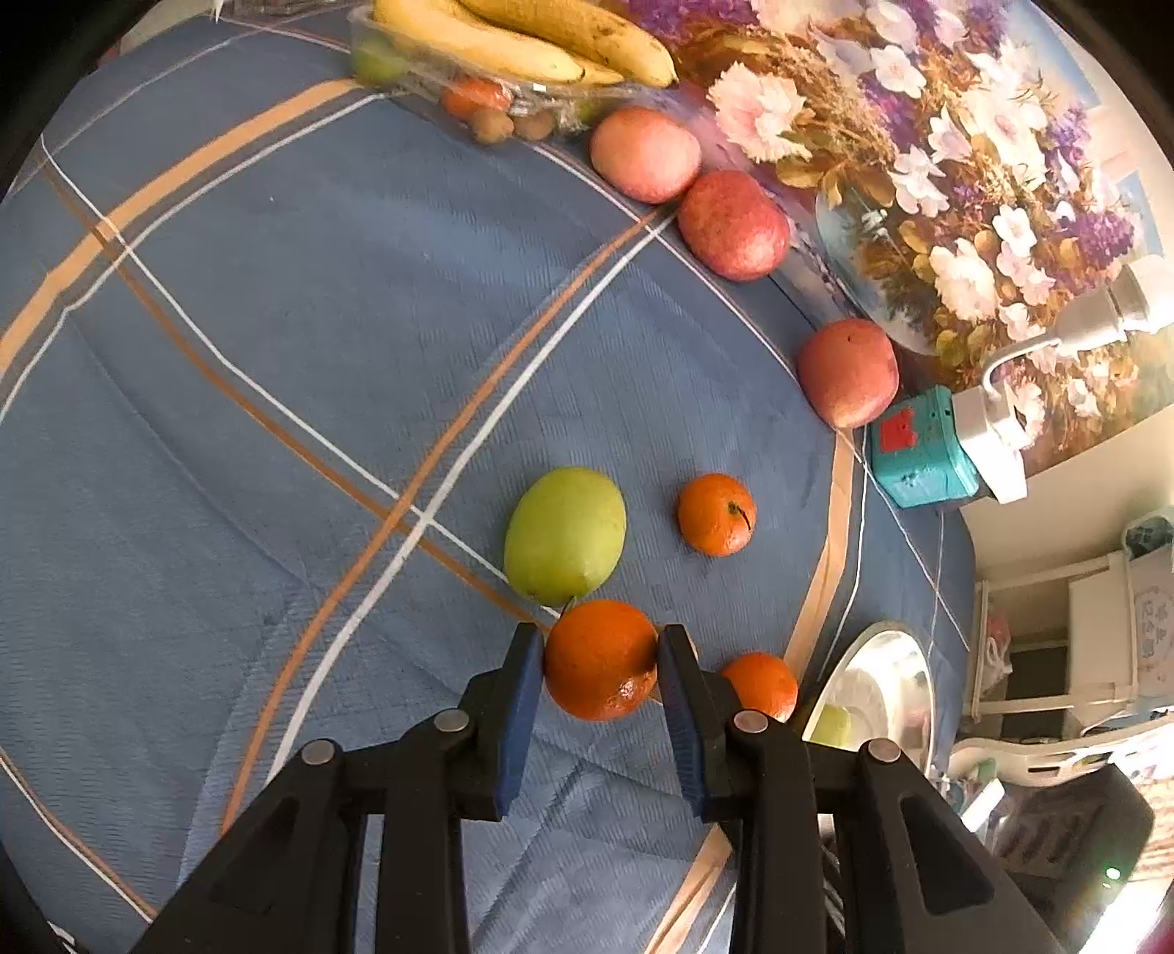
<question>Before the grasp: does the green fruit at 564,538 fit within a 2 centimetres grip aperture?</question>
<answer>No.</answer>
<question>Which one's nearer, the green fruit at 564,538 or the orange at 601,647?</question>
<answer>The orange.</answer>
